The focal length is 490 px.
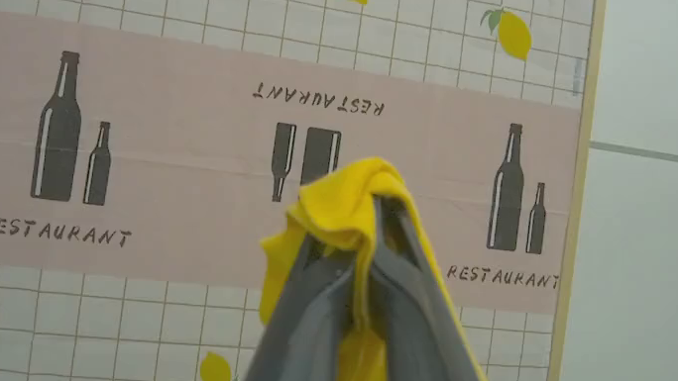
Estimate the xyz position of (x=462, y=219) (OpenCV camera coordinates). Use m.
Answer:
(0.167, 0.038, 0.660)

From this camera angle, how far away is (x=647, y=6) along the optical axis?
0.880 m

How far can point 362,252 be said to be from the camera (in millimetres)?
83

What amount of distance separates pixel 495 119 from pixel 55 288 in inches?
23.51

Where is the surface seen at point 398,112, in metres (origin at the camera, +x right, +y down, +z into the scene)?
(0.079, -0.104, 0.636)

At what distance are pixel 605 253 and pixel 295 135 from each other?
63.6cm

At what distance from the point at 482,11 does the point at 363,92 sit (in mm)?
203

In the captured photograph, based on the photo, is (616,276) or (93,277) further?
(616,276)

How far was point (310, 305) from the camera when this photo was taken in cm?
7.6

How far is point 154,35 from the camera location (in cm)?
57.8

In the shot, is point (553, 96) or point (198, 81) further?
point (553, 96)

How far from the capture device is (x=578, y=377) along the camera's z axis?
2.929ft

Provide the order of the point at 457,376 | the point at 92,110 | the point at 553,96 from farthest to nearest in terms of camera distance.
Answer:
the point at 553,96 > the point at 92,110 > the point at 457,376

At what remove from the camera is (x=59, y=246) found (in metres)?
0.576

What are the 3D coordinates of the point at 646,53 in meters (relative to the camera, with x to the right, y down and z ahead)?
(0.577, -0.257, 0.885)

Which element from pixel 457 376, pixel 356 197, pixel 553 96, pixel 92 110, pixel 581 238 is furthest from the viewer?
pixel 581 238

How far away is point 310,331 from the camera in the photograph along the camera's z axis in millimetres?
72

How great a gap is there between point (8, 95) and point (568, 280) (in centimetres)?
76.3

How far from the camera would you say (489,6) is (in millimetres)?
650

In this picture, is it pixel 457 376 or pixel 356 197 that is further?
pixel 356 197

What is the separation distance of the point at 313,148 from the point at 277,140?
4.8 cm

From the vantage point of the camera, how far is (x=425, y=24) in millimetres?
636

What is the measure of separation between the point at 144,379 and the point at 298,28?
18.78 inches
